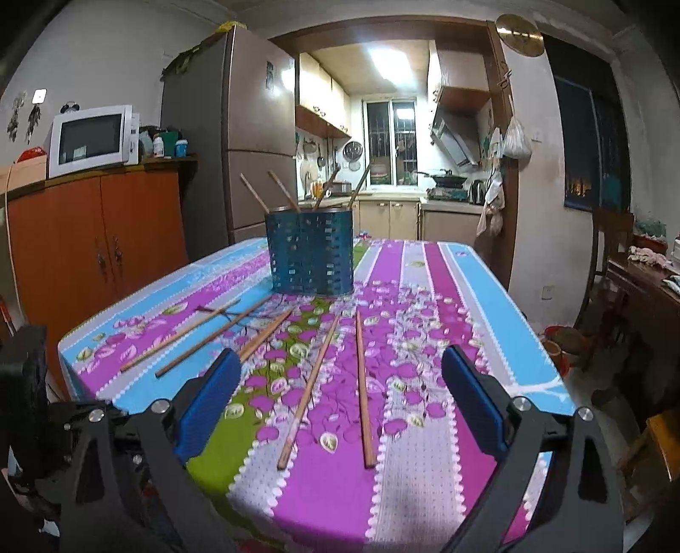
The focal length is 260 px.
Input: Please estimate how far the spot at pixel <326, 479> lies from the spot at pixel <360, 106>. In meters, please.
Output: Approx. 3.995 m.
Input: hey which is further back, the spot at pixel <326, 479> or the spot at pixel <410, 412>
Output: The spot at pixel <410, 412>.
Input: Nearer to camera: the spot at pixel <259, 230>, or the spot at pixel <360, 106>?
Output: The spot at pixel <259, 230>.
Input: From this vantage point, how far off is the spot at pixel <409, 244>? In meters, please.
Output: Approx. 0.748 m.
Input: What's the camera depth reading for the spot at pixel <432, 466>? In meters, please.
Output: Approx. 0.143 m.
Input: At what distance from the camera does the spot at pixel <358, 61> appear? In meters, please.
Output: Approx. 1.996 m.
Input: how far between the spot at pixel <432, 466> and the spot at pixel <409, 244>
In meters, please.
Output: Approx. 0.666 m.
